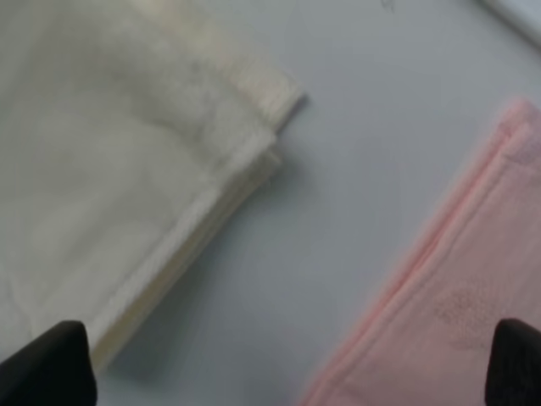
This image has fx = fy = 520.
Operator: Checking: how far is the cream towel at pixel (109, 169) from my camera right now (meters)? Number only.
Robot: 0.174
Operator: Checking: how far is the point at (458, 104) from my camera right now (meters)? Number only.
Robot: 0.192
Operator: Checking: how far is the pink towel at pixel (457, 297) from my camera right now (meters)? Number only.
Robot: 0.204
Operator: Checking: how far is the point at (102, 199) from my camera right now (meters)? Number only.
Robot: 0.175
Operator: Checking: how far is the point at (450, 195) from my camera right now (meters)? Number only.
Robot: 0.197
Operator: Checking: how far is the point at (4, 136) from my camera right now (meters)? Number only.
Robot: 0.166
